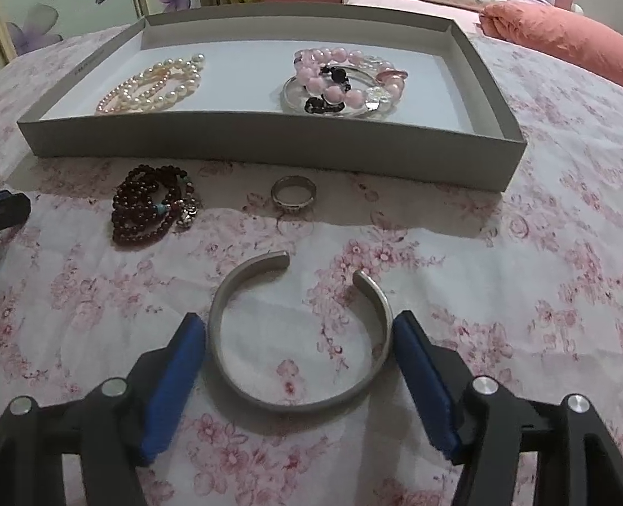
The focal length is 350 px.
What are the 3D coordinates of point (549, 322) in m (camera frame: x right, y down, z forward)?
(0.107, 0.032, 0.127)

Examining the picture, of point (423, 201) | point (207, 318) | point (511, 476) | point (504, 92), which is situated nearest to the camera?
point (511, 476)

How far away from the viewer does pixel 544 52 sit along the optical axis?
2.576 feet

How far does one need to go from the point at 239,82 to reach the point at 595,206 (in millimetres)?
267

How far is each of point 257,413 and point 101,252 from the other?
10.9cm

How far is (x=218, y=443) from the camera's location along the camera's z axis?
4.13 inches

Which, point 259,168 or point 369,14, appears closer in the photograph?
point 259,168

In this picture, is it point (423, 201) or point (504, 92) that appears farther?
point (504, 92)

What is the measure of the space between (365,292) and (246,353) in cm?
5.2

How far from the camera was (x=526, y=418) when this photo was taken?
0.067 metres

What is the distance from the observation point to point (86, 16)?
0.887m

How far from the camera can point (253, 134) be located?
0.163 metres

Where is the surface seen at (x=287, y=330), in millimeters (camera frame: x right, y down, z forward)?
(-9, 30, 130)

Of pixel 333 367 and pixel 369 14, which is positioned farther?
pixel 369 14

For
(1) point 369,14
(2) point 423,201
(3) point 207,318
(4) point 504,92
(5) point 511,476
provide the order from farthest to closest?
(1) point 369,14 → (4) point 504,92 → (2) point 423,201 → (3) point 207,318 → (5) point 511,476

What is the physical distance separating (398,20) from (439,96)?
114mm

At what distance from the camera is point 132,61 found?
0.280 meters

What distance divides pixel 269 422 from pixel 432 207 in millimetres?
123

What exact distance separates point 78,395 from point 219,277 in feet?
0.267

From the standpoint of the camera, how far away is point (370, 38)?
0.278 metres

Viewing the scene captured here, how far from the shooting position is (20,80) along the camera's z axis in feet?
1.036

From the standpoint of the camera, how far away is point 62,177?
0.184 meters

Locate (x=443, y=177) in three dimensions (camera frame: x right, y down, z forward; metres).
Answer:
(0.069, -0.039, 0.168)
